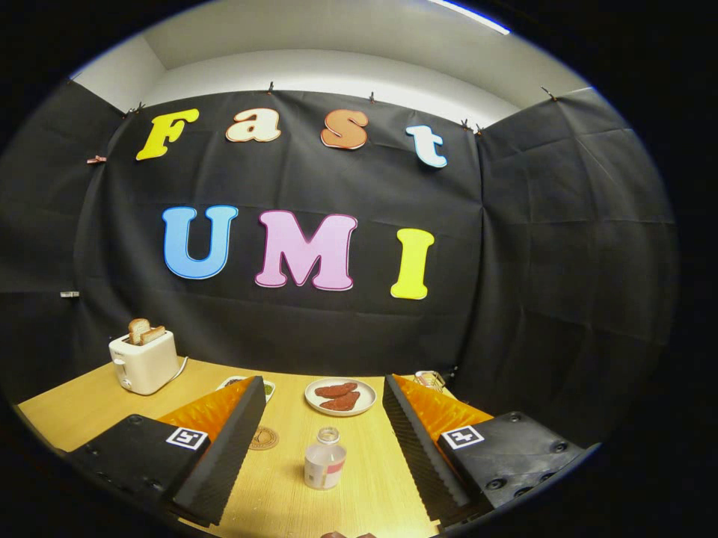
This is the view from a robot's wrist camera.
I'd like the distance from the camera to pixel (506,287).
886 mm
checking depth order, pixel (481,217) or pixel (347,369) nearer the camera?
pixel (347,369)
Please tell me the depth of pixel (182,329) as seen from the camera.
722 mm
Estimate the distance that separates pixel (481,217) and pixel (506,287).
382 mm
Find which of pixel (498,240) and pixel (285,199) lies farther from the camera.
pixel (498,240)
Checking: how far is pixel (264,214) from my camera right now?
800 mm
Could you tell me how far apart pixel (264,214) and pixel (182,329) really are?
590 mm
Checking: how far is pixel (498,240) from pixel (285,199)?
899 mm
